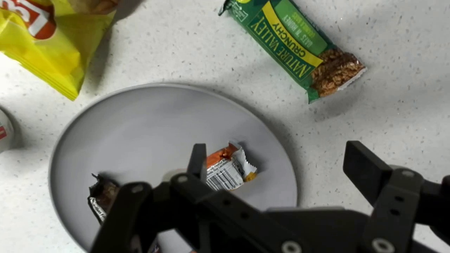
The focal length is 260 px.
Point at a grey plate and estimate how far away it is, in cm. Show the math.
Position in the image: (128, 138)
Opposite edges: (49, 182), (272, 133)
Apparent span = sqrt((272 - 49)^2 + (182 - 133)^2) = 228 px
Actual span ≈ 23.7 cm
Depth = focal length * actual span / apparent span = 260 * 23.7 / 228 = 27.0 cm
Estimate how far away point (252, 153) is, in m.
0.27
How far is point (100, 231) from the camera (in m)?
0.08
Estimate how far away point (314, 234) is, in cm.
8.2
